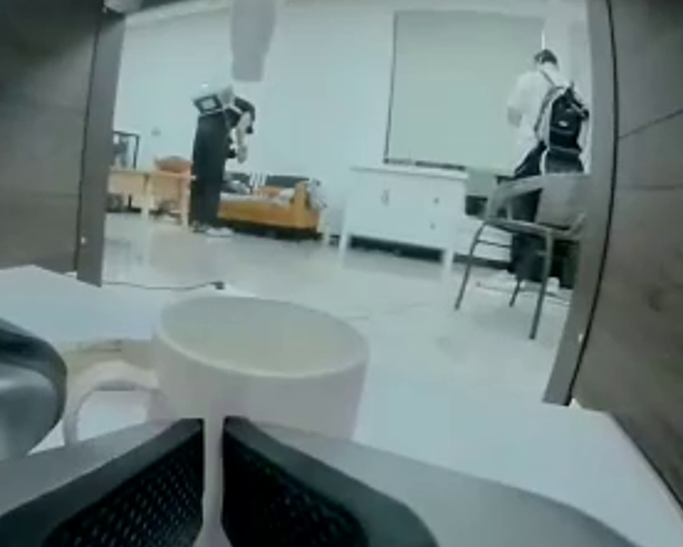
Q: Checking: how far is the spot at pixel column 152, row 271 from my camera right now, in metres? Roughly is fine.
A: Its depth is about 1.5 meters.
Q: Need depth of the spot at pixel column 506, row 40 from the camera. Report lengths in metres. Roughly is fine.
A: 3.5 meters, roughly.
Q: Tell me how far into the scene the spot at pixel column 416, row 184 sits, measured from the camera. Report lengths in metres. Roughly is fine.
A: 3.3 meters, roughly.
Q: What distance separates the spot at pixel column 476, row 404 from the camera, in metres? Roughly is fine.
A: About 0.3 meters.
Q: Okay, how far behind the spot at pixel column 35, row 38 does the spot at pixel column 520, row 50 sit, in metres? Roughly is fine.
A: By about 3.2 meters.
